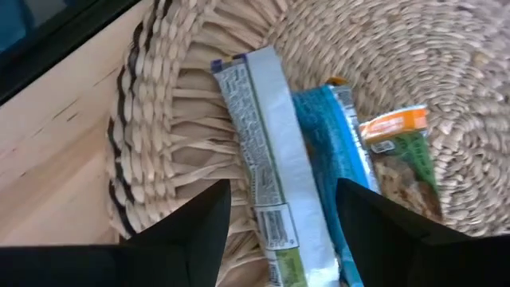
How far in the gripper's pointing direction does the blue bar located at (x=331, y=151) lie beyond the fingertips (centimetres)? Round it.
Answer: 2 centimetres
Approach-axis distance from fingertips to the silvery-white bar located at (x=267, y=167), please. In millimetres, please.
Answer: 8 millimetres
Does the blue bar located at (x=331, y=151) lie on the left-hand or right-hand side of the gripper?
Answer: Right
